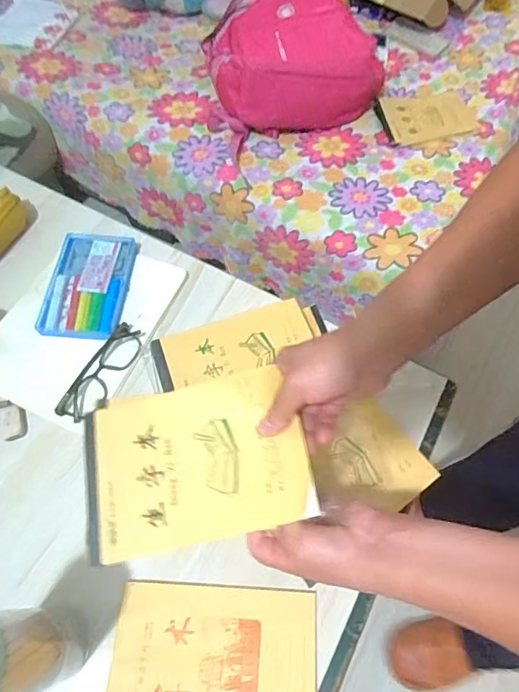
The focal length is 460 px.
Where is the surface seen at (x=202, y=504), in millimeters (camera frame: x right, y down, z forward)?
(-46, 128, 373)

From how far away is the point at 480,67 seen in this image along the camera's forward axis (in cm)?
111.9

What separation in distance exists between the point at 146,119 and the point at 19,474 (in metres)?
0.83

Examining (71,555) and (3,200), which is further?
(3,200)

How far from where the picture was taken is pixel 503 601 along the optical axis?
0.27 meters

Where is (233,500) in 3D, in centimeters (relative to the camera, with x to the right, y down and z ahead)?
(-2.0, 12.3, 36.7)

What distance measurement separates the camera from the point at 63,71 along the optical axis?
1124mm

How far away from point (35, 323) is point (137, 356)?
0.483 feet

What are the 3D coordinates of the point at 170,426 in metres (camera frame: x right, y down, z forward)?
(-0.078, 0.071, 0.405)

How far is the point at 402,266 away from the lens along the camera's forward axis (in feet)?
2.92

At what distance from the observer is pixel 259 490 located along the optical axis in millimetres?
364

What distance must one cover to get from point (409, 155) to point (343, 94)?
0.630 ft

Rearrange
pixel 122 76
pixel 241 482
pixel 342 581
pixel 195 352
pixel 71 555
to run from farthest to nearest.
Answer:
pixel 122 76
pixel 195 352
pixel 71 555
pixel 241 482
pixel 342 581

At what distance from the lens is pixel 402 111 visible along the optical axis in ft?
3.40

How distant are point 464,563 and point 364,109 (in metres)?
1.00

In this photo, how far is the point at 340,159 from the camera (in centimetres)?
99.1

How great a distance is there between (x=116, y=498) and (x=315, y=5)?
1230 millimetres

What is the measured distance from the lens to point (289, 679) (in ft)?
1.40

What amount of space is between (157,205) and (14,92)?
1.417 ft

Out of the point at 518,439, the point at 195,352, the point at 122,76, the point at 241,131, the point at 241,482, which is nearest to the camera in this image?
the point at 241,482

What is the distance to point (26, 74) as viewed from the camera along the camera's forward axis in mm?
1114

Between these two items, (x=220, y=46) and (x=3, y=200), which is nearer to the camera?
(x=3, y=200)

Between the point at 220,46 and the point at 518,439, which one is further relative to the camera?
the point at 220,46
